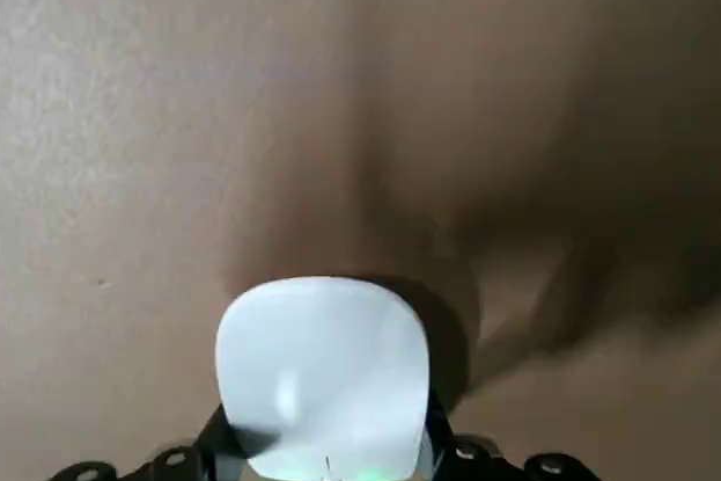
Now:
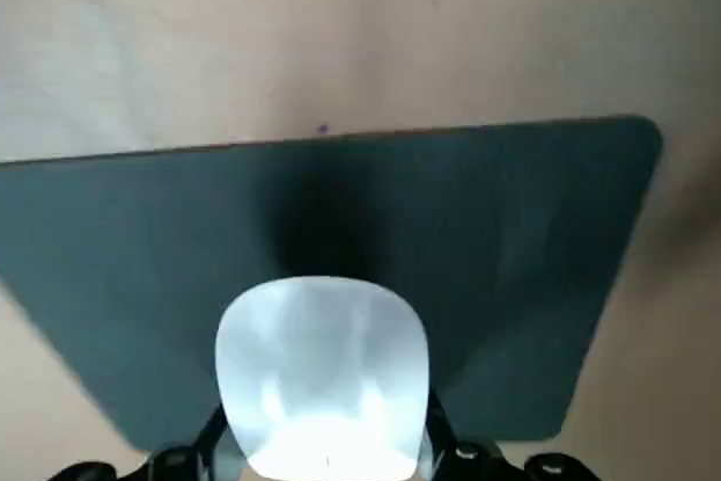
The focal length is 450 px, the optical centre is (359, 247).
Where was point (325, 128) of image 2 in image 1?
out of view
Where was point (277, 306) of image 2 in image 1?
moved
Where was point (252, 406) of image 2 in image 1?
moved
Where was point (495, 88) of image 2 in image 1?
out of view
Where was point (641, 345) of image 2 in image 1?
out of view
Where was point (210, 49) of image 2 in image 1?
out of view
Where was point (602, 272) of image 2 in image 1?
out of view
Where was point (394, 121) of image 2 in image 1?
out of view
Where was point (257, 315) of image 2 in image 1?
moved
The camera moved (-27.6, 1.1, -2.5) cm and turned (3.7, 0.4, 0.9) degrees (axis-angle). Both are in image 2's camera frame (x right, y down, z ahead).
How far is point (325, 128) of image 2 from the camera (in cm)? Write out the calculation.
In image 1: out of view, so can't triangulate
Depth by eye ≈ 11.7 cm
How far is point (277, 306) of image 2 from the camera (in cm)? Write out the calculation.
In image 1: it moved, so can't triangulate
Depth by eye ≈ 11.2 cm
